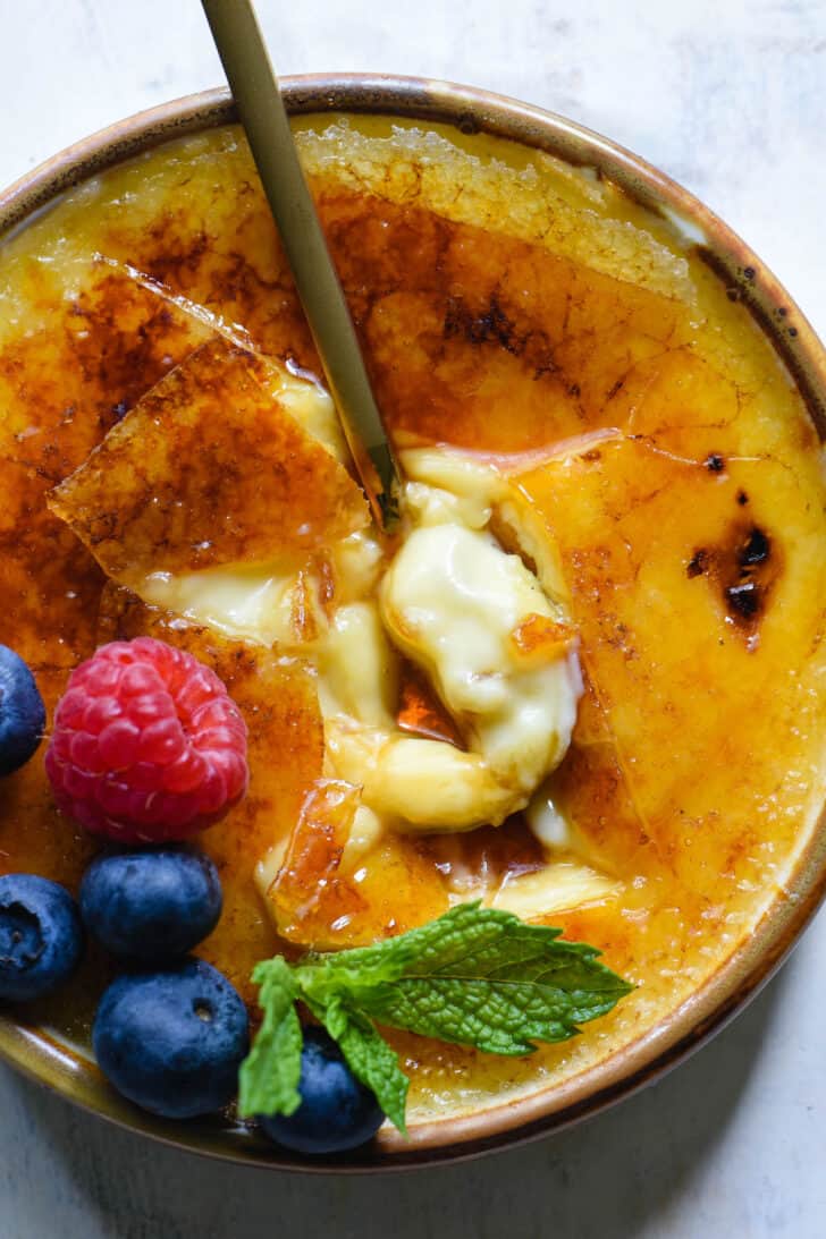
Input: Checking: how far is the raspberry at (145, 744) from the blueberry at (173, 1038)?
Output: approximately 0.032 m
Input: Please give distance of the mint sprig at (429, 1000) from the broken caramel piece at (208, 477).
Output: approximately 0.064 m
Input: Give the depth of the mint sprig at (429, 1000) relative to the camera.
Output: approximately 0.231 m
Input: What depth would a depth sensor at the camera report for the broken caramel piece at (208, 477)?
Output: approximately 0.239 m
